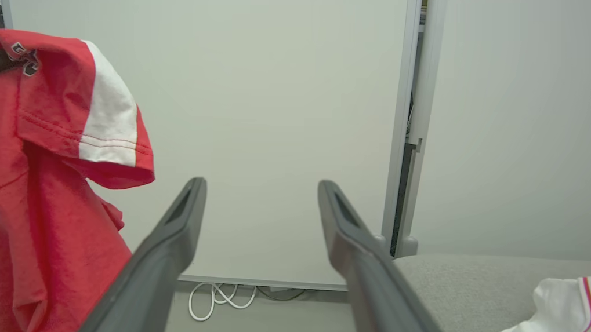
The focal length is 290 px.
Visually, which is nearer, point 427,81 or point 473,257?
point 473,257

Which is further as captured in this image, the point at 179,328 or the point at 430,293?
the point at 179,328

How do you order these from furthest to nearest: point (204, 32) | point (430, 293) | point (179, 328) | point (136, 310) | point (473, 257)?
point (179, 328) → point (204, 32) → point (473, 257) → point (430, 293) → point (136, 310)

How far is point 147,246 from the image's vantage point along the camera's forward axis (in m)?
0.072

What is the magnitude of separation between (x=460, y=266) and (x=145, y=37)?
31.34 inches

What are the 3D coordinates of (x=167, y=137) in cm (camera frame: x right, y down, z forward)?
(-33.4, -7.6, 70.9)

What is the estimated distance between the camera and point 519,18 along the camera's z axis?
62.8 centimetres

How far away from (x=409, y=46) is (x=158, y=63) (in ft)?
1.912

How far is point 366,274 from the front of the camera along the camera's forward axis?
7.2 centimetres

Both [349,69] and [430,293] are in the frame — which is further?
[349,69]

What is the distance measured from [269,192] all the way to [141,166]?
1.860ft

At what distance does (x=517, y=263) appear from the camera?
47.7 cm

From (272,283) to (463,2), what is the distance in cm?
83.2

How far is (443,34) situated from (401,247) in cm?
52.6

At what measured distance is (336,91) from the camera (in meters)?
0.680

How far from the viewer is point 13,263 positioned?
153mm

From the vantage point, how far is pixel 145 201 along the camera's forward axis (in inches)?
29.74

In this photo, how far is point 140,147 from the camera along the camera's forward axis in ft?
0.610

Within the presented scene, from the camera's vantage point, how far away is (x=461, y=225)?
30.16 inches

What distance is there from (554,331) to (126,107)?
0.442 metres

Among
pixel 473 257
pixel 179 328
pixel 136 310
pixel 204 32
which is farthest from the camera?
pixel 179 328

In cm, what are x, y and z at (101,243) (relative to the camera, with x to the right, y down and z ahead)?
(-14.2, 5.7, 19.2)

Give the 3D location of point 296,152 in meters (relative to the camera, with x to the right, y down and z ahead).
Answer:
(0.000, -0.033, 0.718)
